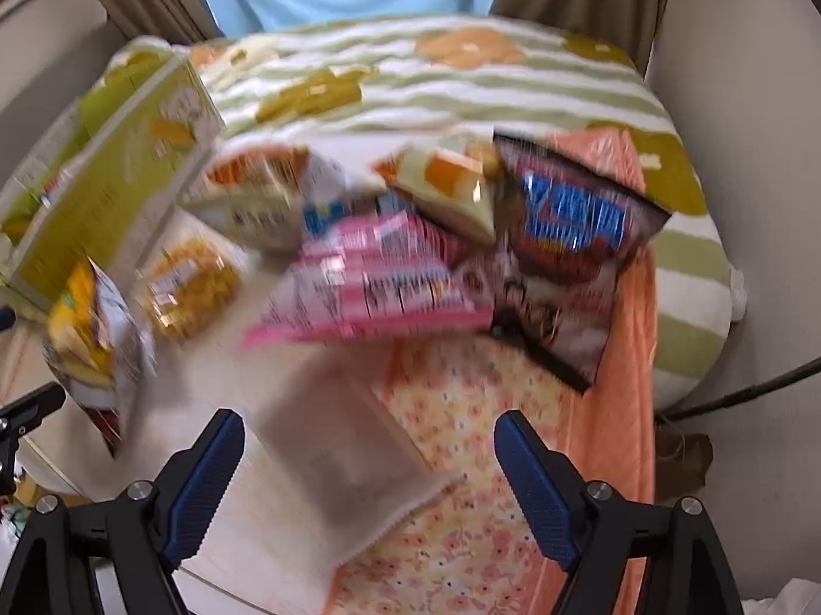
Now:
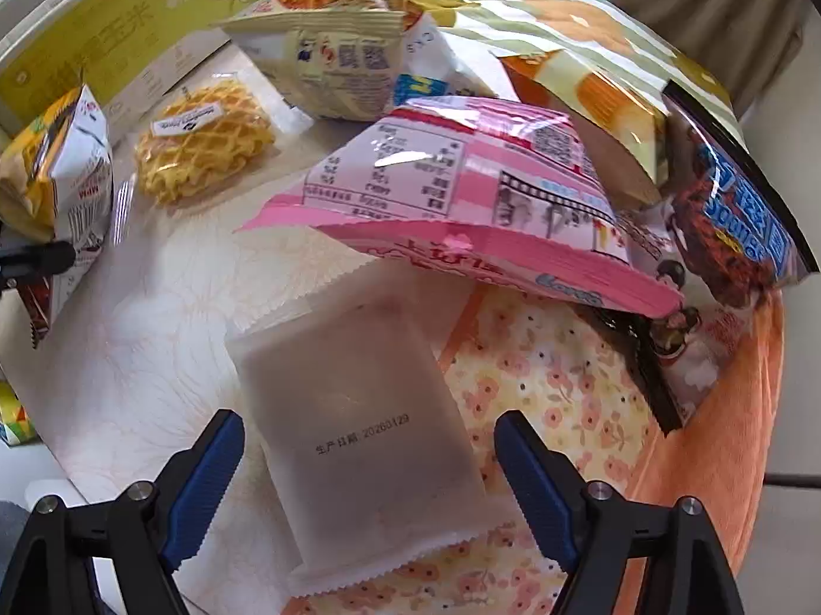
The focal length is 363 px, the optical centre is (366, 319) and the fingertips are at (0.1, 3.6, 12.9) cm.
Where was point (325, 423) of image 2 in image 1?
[316, 453]
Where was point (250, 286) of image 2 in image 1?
[251, 382]
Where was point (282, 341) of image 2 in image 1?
[280, 411]
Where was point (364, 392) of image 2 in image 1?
[333, 429]
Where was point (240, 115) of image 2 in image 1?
[210, 266]
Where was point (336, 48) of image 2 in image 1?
[256, 214]
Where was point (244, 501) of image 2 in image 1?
[284, 523]
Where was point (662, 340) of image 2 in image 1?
[536, 331]
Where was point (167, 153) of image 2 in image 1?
[167, 304]
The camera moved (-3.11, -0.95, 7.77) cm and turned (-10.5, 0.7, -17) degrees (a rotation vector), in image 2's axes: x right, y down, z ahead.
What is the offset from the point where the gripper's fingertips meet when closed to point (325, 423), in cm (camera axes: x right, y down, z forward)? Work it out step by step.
In image 1: (316, 453)
Lens distortion: too large to triangulate
Depth: about 12.4 cm
Right of the camera: about -1.5 cm
Down from the camera: about 3.7 cm
From the fingertips = (right, down, depth) - fingertips = (-1.5, 3.7, 12.4) - (0.1, 3.6, 12.9) = (-1.6, 0.1, -0.5) cm
If I closed now, would that point be between the fingertips? yes
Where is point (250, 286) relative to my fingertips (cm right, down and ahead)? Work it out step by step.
In image 1: (251, 382)
Lens distortion: small
With the camera's turn undone = (251, 382) rotated by (10.5, -0.7, 17) degrees = (243, 279)
Parallax in x = 243 - 250 = -7 px, too small to triangulate
Depth: about 16.2 cm
Right of the camera: about -5.4 cm
Down from the camera: about -1.5 cm
From the fingertips = (right, down, depth) - fingertips = (-5.4, -1.5, 16.2) - (0.1, 3.6, 12.9) = (-5.5, -5.1, 3.3) cm
If I closed now, would that point be between the fingertips? no
